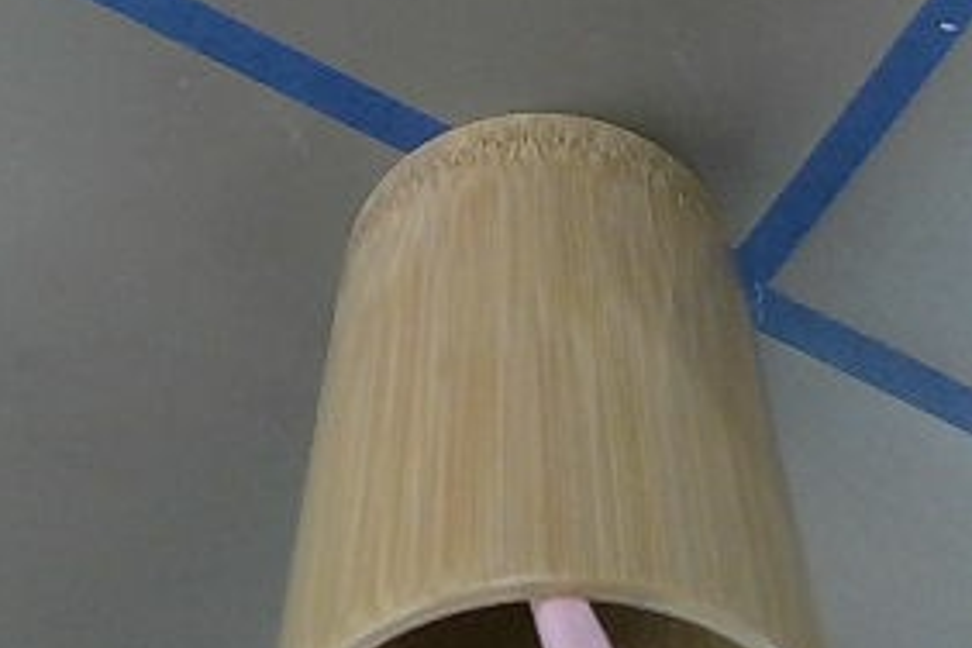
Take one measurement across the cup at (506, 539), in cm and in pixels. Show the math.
Real span ≈ 7.3 cm
Edge pixels: (298, 539), (794, 539)
Span in pixels = 794 - 298 = 496 px
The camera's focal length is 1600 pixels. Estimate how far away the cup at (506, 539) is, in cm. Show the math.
Distance = focal length · real span / span in pixels = 1600 · 7.3 / 496 = 23.5 cm
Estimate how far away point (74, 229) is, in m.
0.330
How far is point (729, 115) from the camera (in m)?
0.312
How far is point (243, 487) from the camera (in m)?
0.361
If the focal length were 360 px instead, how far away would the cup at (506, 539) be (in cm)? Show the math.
Distance = focal length · real span / span in pixels = 360 · 7.3 / 496 = 5.3 cm
